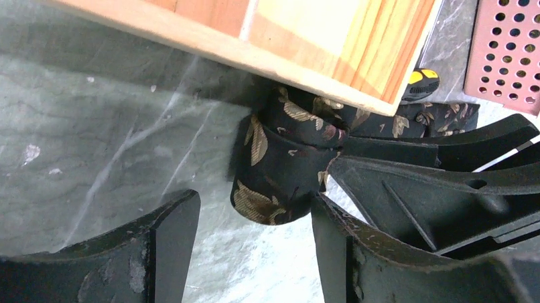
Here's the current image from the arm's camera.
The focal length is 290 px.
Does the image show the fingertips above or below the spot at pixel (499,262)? The fingertips appear above the spot at pixel (499,262) in the image.
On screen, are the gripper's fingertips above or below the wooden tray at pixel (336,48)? The gripper's fingertips appear below the wooden tray at pixel (336,48) in the image.
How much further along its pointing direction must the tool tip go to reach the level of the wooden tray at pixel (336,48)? 0.087 m more.
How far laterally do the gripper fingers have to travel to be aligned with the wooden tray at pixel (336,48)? Estimate: 0.049 m to the right.
